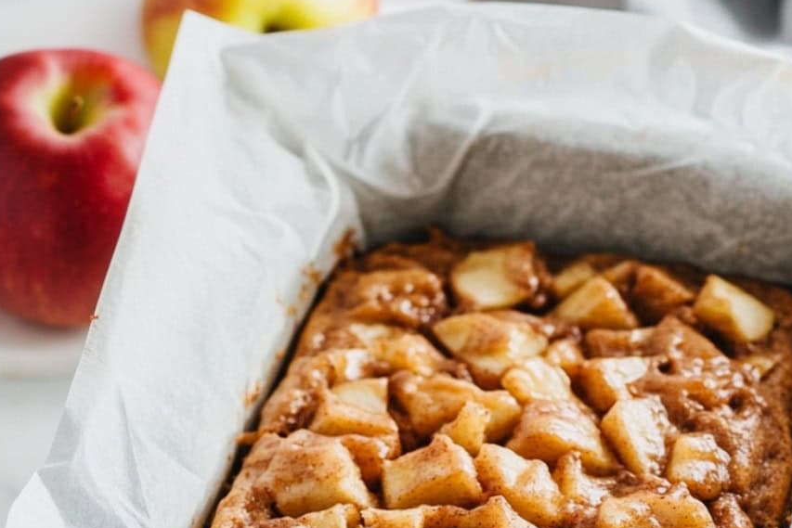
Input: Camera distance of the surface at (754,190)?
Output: 576 mm
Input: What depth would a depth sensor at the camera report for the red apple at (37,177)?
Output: 582 mm
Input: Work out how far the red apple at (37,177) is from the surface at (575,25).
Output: 144 mm
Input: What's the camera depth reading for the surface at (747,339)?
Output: 568 mm
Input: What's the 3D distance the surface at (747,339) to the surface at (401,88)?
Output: 111 mm
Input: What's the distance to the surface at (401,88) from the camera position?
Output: 586 mm
